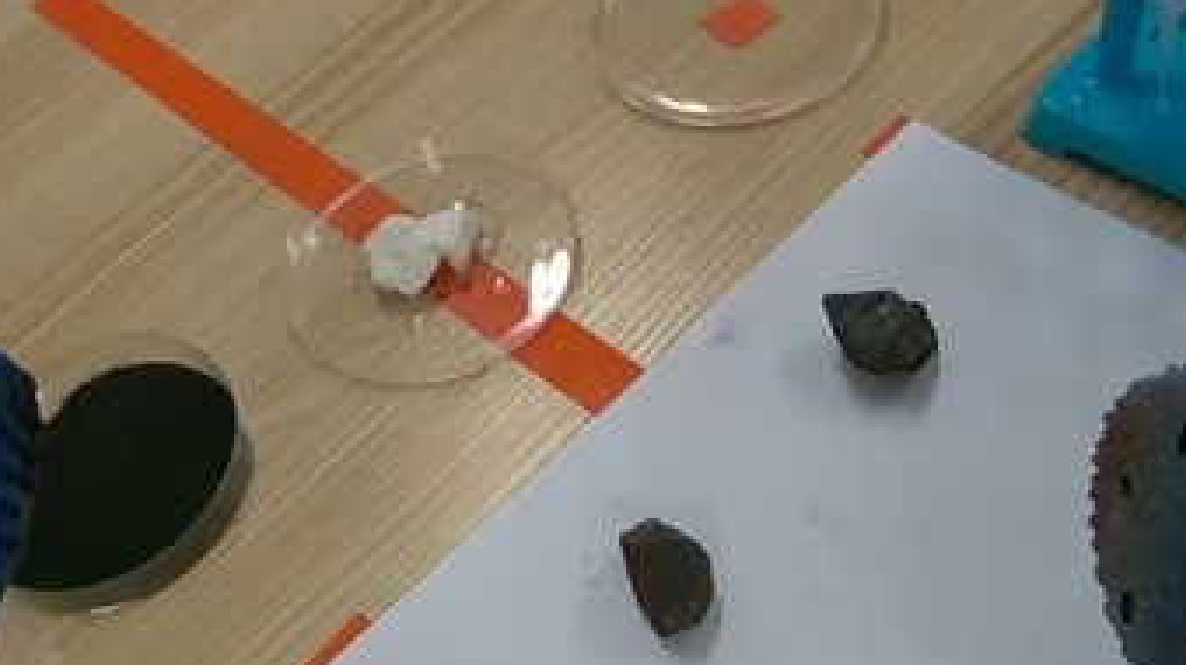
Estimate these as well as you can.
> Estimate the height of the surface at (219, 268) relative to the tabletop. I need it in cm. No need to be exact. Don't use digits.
Zero centimetres
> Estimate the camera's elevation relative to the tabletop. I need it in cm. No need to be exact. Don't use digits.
Thirty centimetres
